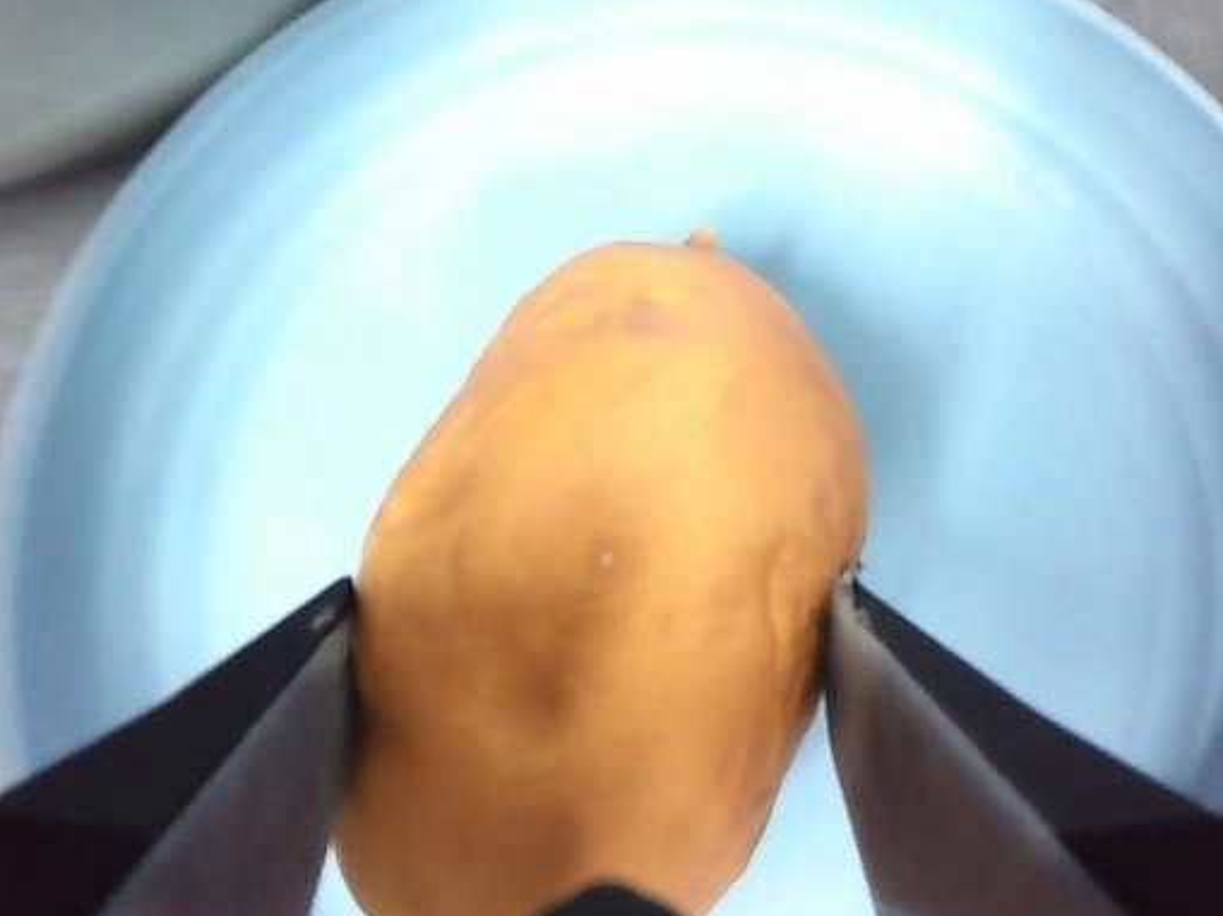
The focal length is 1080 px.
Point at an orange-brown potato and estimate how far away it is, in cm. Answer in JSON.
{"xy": [613, 539], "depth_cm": 10.6}
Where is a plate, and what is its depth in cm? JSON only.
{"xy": [1072, 299], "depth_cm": 17.1}
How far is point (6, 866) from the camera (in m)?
0.06
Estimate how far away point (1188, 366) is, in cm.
16.5
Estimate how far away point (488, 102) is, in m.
0.19
